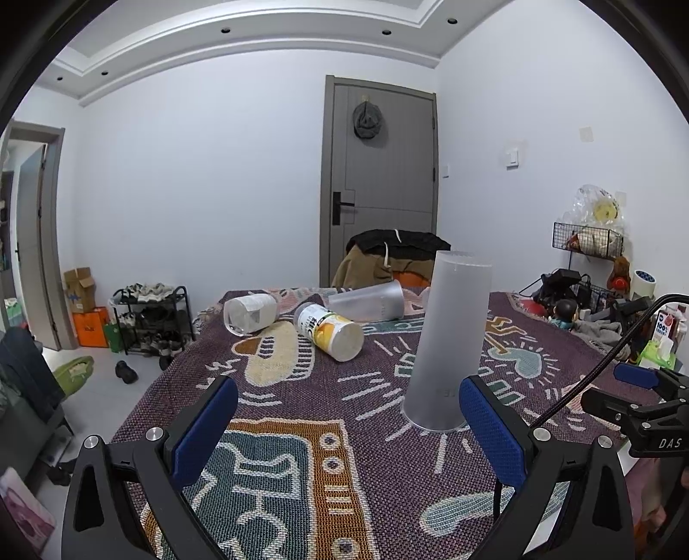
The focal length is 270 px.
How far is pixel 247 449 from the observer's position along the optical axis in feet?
0.715

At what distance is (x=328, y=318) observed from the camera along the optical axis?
0.405 meters

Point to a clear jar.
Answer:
(249, 313)

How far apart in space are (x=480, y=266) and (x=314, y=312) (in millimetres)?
283

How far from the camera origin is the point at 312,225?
1781mm

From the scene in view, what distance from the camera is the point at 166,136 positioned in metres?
1.345

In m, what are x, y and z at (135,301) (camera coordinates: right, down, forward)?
(-1.501, 0.018, 1.444)

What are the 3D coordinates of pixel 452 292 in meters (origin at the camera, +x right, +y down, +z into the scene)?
(0.094, -0.006, 0.222)

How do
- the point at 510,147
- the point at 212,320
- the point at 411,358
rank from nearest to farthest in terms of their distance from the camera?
the point at 411,358
the point at 212,320
the point at 510,147

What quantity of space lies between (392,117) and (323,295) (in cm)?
171.7

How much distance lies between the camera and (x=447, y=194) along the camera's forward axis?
171.5 cm

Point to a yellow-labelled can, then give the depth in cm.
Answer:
(330, 330), 38.5 cm

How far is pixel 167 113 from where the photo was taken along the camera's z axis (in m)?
1.277

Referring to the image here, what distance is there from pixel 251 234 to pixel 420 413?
173.2cm

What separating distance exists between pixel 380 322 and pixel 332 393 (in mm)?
258

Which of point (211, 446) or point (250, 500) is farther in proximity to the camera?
point (250, 500)

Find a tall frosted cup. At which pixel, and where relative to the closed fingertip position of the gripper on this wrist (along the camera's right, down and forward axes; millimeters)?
[448, 344], offset (95, 8, 103)

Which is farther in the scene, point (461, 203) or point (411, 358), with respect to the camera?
point (461, 203)

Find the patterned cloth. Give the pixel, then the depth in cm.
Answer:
(302,431), 25.0 cm

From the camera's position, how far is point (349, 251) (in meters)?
1.268

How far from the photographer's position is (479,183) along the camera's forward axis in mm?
1334
